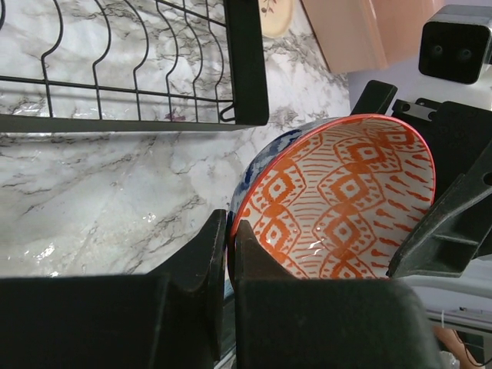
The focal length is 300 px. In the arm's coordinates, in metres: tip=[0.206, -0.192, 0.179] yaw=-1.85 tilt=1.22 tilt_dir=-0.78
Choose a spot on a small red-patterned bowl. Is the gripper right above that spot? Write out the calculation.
Small red-patterned bowl: at (332, 207)
Where the gripper would land: (81, 222)
Gap right in the image: about 0.065 m
Gap up in the image: about 0.009 m
Image right, in the arm's axes = (cos(yaw), sin(yaw)) = (cos(-1.85), sin(-1.85)) = (-0.276, -0.961)
Image up, in the arm's axes = (-sin(yaw), cos(yaw)) = (0.961, -0.276)
Move = gap right * image right + gap up * image up = 0.065 * (-0.276, -0.961) + 0.009 * (0.961, -0.276) = (-0.009, -0.065) m
Target = tip + move = (0.206, -0.192) + (-0.009, -0.065) = (0.197, -0.257) m
Length of the move = sqrt((-0.009)^2 + (-0.065)^2) = 0.066 m
Lined up (within 0.02 m)? 0.066 >= 0.02, so no
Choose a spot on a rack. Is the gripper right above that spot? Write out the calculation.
Rack: at (121, 65)
Where the gripper would land: (81, 222)
Gap right in the image: about 0.025 m
Gap up in the image: about 0.144 m
Image right, in the arm's axes = (cos(yaw), sin(yaw)) = (cos(-1.85), sin(-1.85)) = (-0.276, -0.961)
Image up, in the arm's axes = (-sin(yaw), cos(yaw)) = (0.961, -0.276)
Move = gap right * image right + gap up * image up = 0.025 * (-0.276, -0.961) + 0.144 * (0.961, -0.276) = (0.131, -0.064) m
Target = tip + move = (0.206, -0.192) + (0.131, -0.064) = (0.337, -0.256) m
Length of the move = sqrt(0.131^2 + (-0.064)^2) = 0.146 m
Lined up (within 0.02 m)? 0.146 >= 0.02, so no
